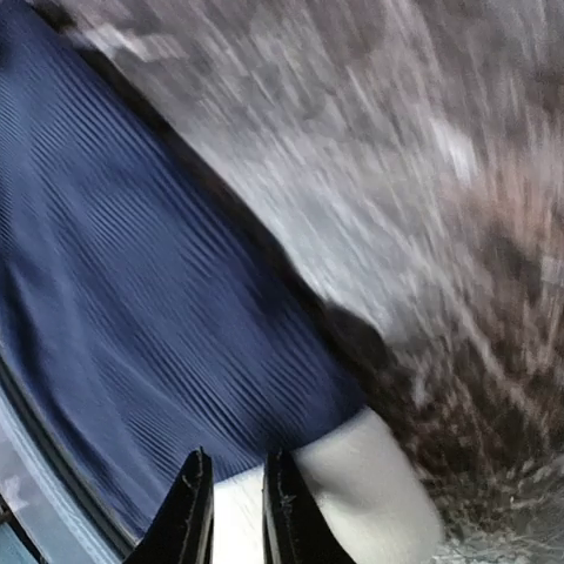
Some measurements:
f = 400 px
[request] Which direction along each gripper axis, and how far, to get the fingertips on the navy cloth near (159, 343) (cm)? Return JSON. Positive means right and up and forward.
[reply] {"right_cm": -2.2, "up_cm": 2.4, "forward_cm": 3.0}
